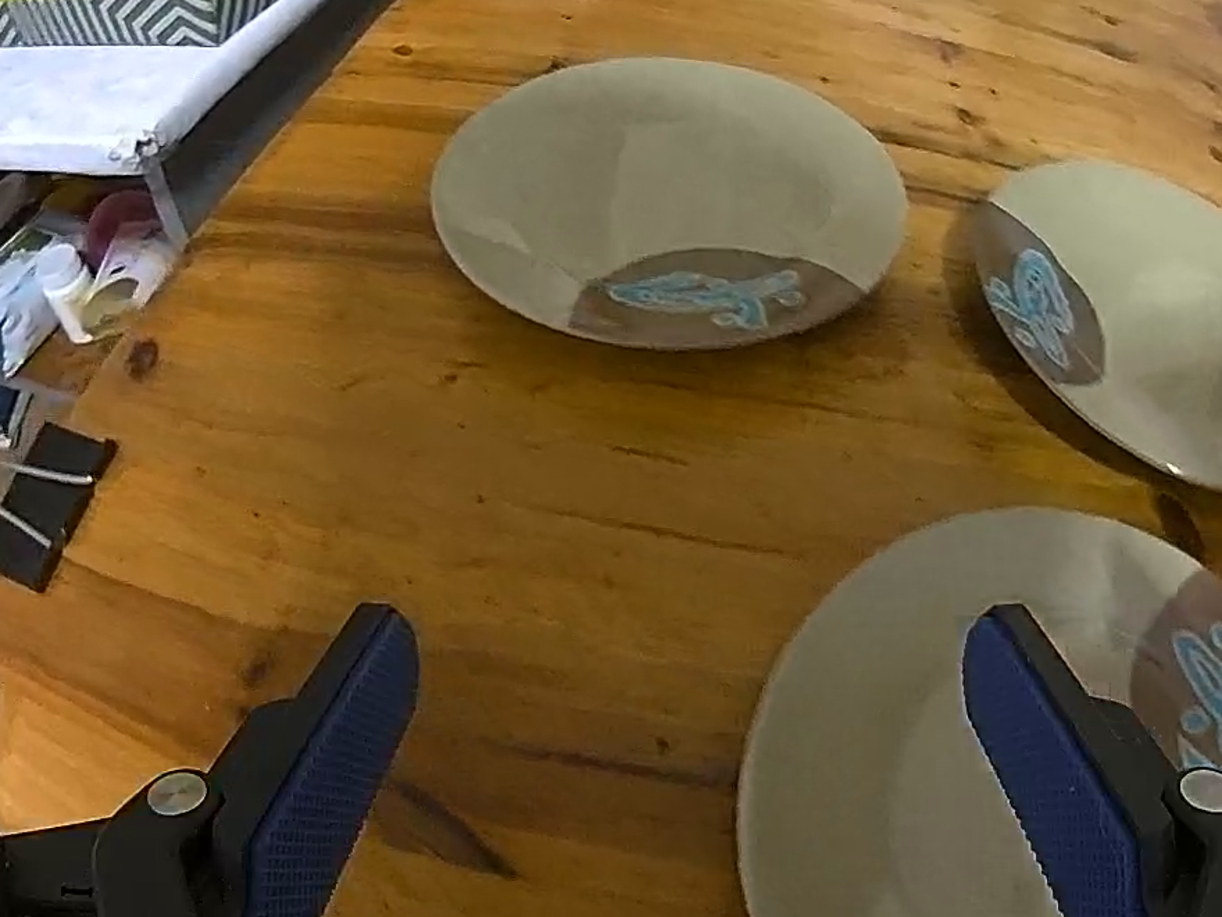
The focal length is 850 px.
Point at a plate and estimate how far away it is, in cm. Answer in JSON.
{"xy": [646, 202], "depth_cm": 27.0}
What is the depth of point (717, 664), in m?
0.185
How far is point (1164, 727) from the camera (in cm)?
17.2
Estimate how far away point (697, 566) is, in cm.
20.1
